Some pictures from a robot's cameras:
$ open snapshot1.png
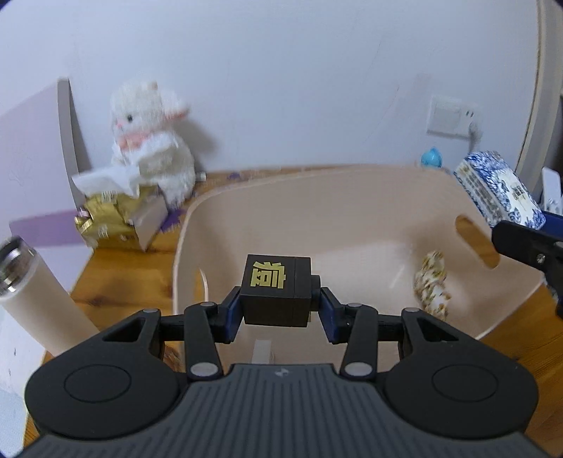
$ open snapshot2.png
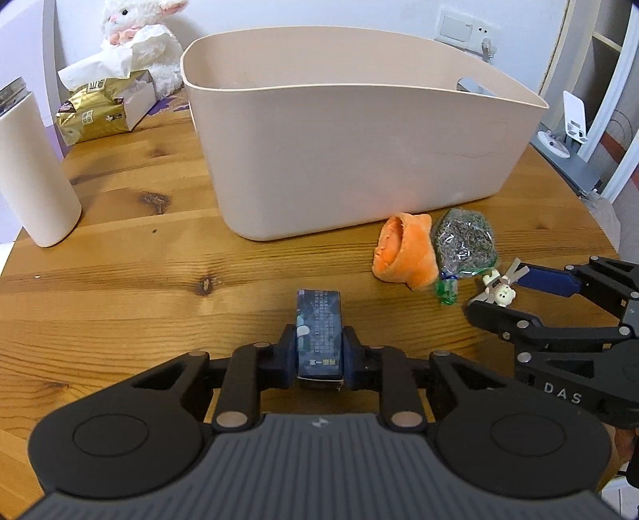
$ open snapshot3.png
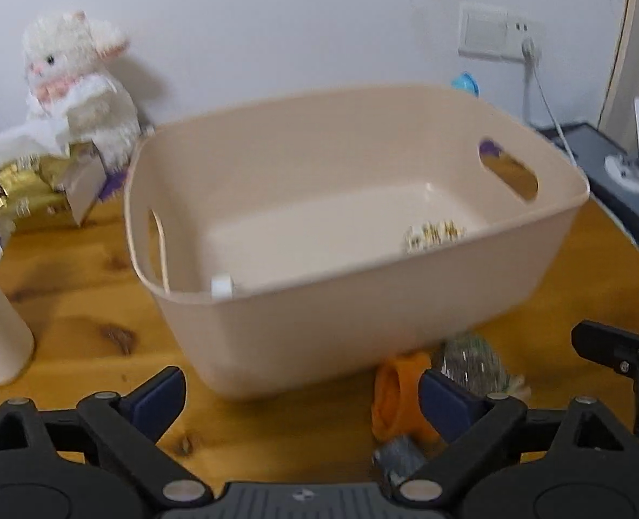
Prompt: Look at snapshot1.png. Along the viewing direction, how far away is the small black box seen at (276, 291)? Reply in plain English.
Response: 13.3 cm from the camera.

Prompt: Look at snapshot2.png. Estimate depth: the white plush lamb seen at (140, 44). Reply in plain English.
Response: Around 28.8 cm.

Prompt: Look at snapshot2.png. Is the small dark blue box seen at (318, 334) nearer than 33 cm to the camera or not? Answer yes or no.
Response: yes

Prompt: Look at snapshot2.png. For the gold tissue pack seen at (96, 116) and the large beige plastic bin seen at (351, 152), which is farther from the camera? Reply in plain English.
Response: It would be the gold tissue pack.

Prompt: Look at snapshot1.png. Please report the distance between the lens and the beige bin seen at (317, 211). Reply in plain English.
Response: The beige bin seen at (317, 211) sits about 28.7 cm away.

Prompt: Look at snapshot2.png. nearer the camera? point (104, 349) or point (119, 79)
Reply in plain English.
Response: The nearer one is point (104, 349).

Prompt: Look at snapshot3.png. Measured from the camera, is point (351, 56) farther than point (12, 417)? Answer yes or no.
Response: yes

